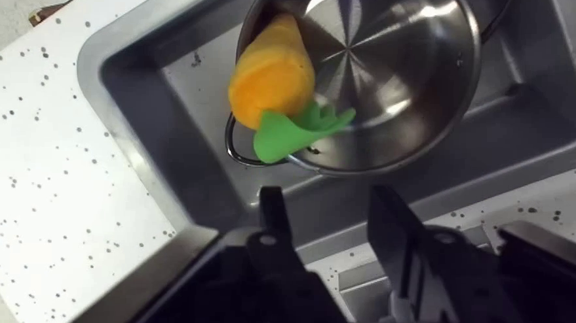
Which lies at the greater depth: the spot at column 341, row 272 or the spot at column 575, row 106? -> the spot at column 341, row 272
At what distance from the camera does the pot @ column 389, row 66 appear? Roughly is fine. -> 0.28 m
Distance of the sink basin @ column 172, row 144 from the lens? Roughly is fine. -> 0.29 m
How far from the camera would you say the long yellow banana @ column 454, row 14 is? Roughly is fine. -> I'd need a view that shows the long yellow banana, and this one doesn't.
